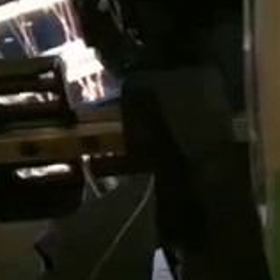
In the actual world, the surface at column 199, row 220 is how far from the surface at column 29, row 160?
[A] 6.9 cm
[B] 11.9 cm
[A]
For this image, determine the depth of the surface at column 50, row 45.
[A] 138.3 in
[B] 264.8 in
[A]
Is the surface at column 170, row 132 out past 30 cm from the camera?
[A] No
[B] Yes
[A]
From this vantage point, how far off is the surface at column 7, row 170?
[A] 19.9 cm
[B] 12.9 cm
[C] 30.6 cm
[A]
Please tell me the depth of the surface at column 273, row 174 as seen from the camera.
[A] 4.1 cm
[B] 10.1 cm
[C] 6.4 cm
[B]
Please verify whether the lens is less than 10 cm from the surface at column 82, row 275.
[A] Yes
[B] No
[A]
